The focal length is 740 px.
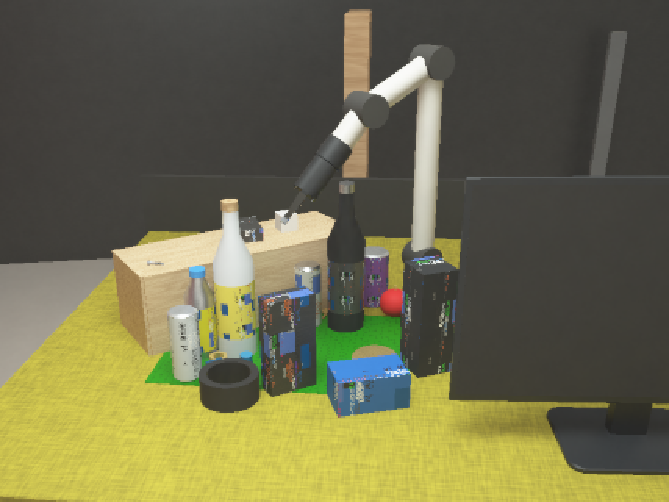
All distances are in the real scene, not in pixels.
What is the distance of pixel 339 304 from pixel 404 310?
17.8 cm

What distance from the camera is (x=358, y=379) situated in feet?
3.94

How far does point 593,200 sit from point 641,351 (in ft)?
0.81

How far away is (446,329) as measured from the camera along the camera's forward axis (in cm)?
132.0

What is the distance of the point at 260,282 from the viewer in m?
1.50

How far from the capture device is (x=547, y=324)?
1.08 m

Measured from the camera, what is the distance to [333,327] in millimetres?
1511

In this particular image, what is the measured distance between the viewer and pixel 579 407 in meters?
1.23

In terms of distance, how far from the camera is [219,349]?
141.1 centimetres

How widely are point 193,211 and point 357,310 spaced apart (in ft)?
2.50

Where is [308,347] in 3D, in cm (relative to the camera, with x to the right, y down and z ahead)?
(-4.6, 17.0, 127.5)

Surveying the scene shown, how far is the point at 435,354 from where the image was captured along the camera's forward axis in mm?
1329

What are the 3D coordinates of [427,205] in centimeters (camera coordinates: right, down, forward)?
(17.3, -8.3, 141.6)

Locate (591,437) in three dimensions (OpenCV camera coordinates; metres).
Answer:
(0.397, 0.290, 1.150)

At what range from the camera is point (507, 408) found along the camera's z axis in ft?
4.07
